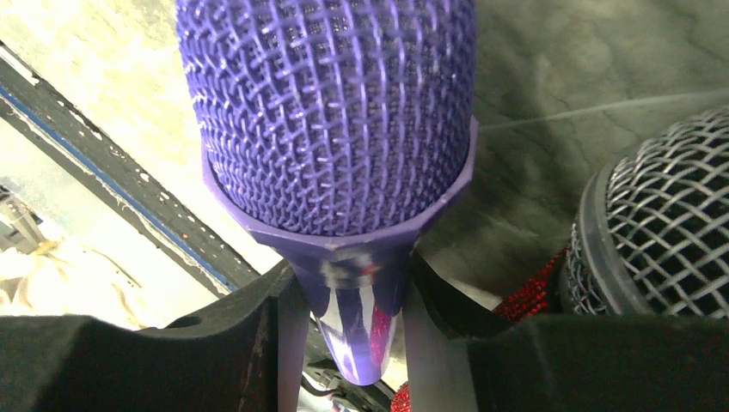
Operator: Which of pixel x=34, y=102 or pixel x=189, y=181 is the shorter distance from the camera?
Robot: Pixel x=189, y=181
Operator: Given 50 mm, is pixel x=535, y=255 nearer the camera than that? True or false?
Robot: False
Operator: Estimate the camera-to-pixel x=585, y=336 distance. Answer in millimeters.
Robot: 32 mm
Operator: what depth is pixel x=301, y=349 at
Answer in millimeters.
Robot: 108 mm
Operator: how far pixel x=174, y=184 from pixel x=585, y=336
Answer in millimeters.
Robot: 241 mm
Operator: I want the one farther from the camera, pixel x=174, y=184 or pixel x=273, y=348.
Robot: Pixel x=174, y=184
